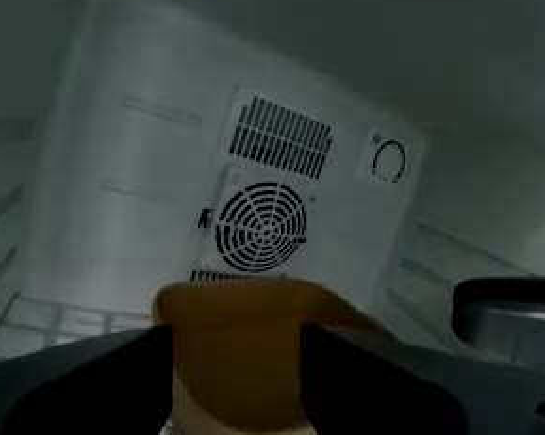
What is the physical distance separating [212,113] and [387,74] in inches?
5.27

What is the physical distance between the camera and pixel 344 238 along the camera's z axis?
0.289m

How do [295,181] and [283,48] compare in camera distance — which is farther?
[295,181]

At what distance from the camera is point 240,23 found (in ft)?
0.536

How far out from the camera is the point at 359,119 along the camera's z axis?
24.8cm

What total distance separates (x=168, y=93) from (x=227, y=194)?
0.278 ft

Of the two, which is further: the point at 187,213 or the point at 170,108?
the point at 187,213

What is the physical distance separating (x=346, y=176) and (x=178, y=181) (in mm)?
153

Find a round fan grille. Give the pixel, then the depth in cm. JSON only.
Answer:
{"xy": [257, 225], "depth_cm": 22.3}

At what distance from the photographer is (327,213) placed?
26.9cm

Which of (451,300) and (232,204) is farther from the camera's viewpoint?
(451,300)

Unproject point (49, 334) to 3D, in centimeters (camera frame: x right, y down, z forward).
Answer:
(-13.8, 7.9, 14.5)

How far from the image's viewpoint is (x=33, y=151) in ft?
0.432

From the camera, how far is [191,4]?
14.8 cm

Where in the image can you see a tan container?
[238, 349]

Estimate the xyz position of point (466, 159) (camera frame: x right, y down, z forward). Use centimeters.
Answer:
(19.6, -5.4, 25.8)

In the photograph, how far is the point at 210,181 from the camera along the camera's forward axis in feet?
0.685

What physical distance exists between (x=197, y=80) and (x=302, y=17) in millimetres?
82

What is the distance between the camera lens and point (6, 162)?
10.2cm
